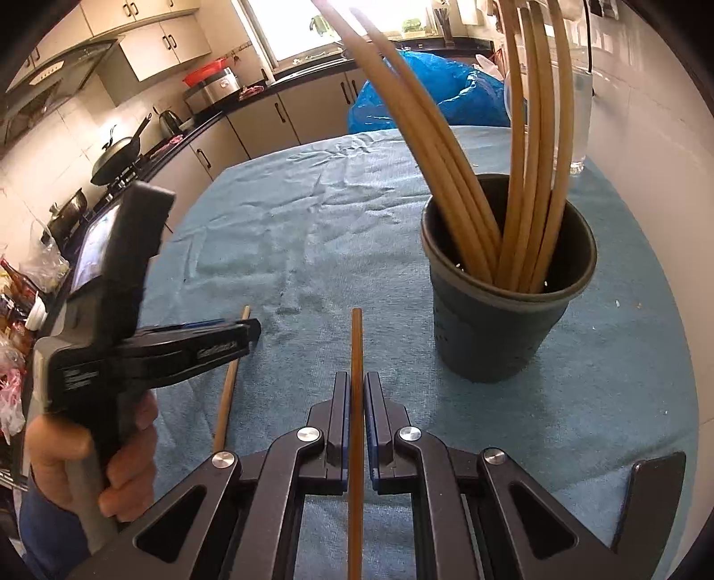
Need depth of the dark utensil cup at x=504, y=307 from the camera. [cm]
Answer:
8.5 centimeters
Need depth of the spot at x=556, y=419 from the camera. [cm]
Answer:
12.8 centimeters
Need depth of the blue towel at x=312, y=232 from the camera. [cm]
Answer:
28.4 centimeters
